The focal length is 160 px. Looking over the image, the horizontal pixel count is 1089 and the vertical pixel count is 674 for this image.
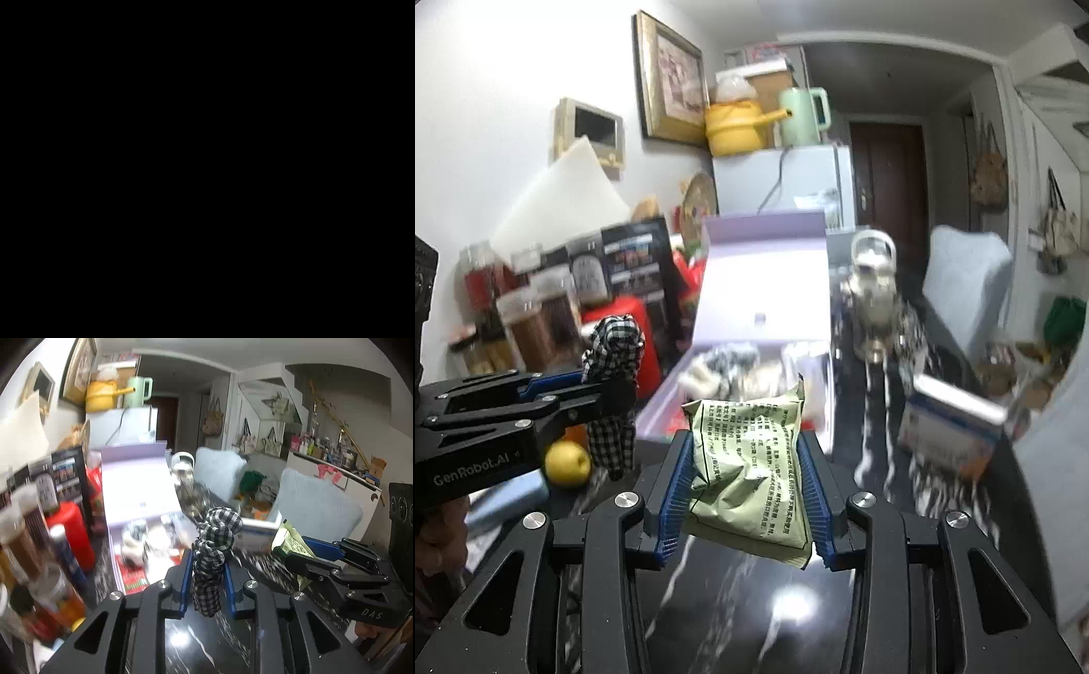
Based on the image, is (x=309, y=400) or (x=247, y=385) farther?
(x=247, y=385)

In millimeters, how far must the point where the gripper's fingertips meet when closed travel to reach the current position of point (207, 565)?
30

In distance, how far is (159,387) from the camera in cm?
254.7

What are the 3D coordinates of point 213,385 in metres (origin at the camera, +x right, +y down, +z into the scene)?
(0.124, -2.103, 2.012)

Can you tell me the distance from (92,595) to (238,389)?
2429 mm

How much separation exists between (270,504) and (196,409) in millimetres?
2493

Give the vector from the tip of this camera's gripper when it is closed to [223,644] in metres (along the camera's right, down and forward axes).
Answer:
(0.031, 0.190, 0.070)

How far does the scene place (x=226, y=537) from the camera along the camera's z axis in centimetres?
10.6

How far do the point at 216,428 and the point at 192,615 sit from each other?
235.4cm

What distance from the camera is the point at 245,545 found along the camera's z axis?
0.425 m

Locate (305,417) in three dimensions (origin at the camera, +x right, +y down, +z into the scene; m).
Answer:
(1.309, -1.244, 1.477)

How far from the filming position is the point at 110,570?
30.8 cm

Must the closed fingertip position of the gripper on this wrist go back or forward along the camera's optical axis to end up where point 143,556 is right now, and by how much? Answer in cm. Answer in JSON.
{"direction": "forward", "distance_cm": 18.0}

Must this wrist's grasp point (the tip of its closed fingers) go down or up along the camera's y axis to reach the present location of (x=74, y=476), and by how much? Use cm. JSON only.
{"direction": "up", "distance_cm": 12.7}

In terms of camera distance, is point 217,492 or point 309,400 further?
point 309,400

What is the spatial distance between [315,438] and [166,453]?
1.810 metres

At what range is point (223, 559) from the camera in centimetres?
10.2

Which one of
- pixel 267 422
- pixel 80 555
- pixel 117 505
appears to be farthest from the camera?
pixel 267 422

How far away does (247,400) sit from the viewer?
1.818m

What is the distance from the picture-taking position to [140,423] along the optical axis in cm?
88.0

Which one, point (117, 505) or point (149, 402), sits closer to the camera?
point (117, 505)

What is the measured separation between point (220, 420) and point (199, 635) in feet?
7.867

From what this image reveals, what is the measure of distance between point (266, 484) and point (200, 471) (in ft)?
4.765

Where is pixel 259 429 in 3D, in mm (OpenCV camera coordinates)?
(852, -1316, 2155)

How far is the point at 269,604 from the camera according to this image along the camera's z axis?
2.38 inches

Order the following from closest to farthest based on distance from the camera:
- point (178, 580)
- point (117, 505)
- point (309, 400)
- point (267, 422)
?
point (178, 580)
point (117, 505)
point (309, 400)
point (267, 422)

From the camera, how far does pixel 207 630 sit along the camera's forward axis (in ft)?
0.740
